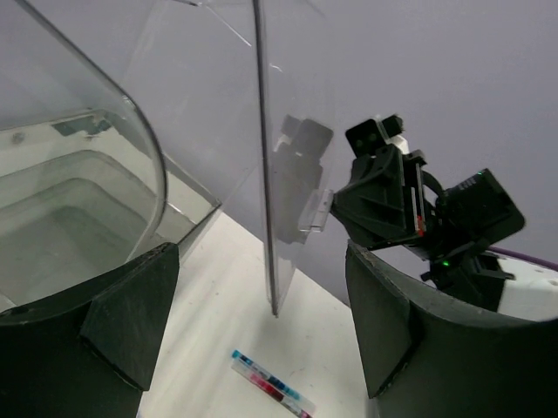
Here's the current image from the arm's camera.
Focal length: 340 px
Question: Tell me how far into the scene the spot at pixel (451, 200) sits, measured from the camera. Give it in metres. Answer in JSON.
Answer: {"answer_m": 0.371}

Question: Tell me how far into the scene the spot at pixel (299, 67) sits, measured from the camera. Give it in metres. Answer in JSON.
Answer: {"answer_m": 0.594}

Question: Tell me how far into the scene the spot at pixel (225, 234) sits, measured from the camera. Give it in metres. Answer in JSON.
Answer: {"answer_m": 0.643}

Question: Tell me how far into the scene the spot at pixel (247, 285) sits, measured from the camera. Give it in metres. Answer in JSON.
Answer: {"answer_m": 0.581}

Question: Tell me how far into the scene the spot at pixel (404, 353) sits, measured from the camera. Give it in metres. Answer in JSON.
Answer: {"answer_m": 0.080}

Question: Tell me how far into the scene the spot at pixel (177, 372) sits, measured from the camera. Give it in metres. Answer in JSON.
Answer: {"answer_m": 0.403}

